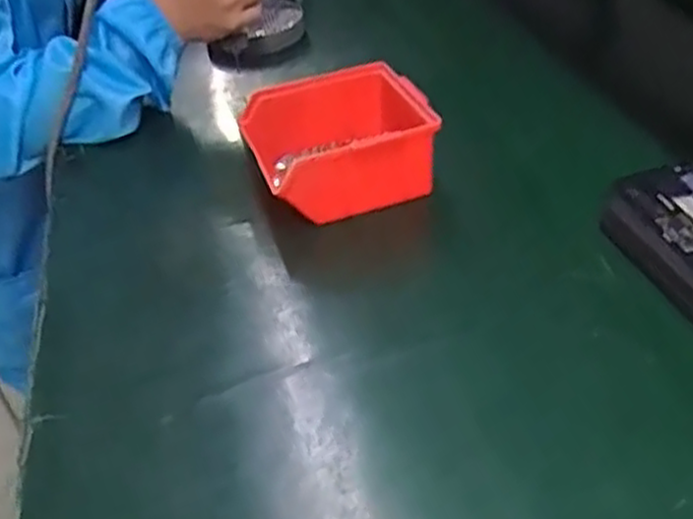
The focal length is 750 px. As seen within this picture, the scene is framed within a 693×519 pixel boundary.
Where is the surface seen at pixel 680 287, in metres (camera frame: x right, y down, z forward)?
(0.206, 0.017, 0.459)

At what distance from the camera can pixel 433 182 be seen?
575mm

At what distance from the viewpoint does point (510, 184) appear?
605 millimetres

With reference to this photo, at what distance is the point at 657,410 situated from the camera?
421 millimetres

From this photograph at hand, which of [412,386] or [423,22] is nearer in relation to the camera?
[412,386]

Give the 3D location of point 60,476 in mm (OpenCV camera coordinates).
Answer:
(-162, 123, 422)

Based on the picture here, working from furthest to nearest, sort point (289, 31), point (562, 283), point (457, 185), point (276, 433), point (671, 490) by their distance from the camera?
point (289, 31), point (457, 185), point (562, 283), point (276, 433), point (671, 490)

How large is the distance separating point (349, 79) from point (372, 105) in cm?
2.9

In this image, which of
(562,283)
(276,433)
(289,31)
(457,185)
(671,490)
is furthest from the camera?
(289,31)

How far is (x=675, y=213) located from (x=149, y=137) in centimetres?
46.2

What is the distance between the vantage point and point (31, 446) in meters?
0.425

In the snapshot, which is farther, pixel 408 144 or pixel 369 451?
pixel 408 144

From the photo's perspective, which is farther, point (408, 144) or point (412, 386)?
point (408, 144)

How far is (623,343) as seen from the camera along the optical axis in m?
0.465

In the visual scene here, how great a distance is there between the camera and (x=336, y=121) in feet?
2.065

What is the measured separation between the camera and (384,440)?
0.405m

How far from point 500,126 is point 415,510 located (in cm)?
42.9

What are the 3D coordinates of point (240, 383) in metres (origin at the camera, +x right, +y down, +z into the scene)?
(-0.064, 0.076, 0.453)

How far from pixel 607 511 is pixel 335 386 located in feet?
0.525

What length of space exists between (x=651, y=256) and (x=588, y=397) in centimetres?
11.7

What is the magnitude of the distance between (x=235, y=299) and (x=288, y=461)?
151 mm

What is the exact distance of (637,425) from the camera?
41.4 centimetres

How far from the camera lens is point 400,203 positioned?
1.854ft
